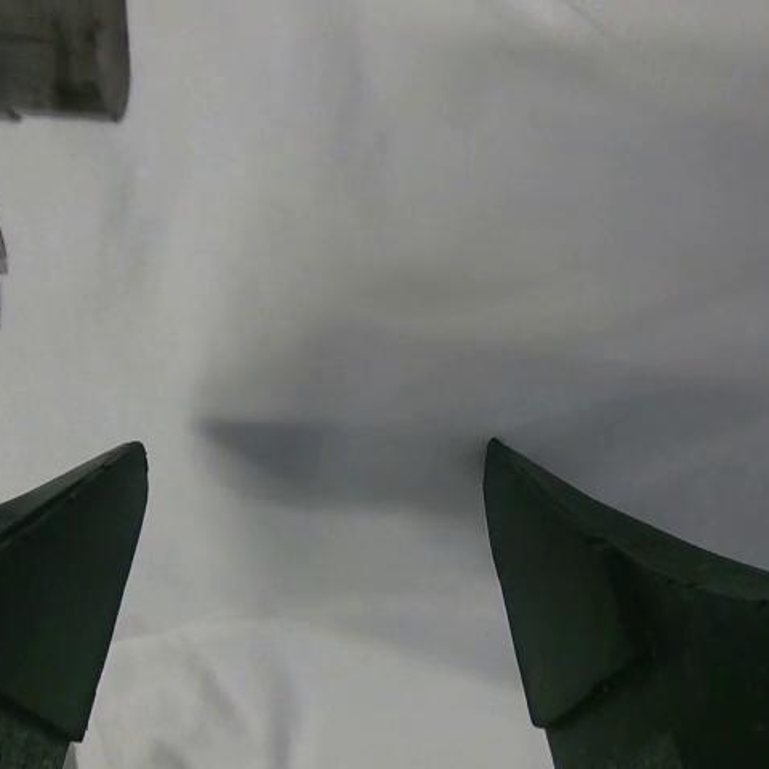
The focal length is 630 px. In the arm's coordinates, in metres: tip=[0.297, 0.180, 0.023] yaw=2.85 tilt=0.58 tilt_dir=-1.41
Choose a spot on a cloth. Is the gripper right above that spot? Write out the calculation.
Cloth: pixel (377, 236)
Going straight down, the gripper lands at: (327, 438)
Offset right in the picture ≈ 0.012 m
Offset up in the picture ≈ 0.052 m
Picture right, in the arm's axes = (cos(yaw), sin(yaw)) = (cos(2.85), sin(2.85)) = (-0.958, 0.287)
Picture up, in the arm's axes = (-sin(yaw), cos(yaw)) = (-0.287, -0.958)
Move = offset right × picture right + offset up × picture up = 0.012 × (-0.958, 0.287) + 0.052 × (-0.287, -0.958) = (-0.026, -0.046) m
Target = tip + move = (0.297, 0.180) + (-0.026, -0.046) = (0.271, 0.134) m
Distance to move = √((-0.026)² + (-0.046)²) = 0.053 m
Lined up (within 0.02 m)? 0.053 ≥ 0.02, so no
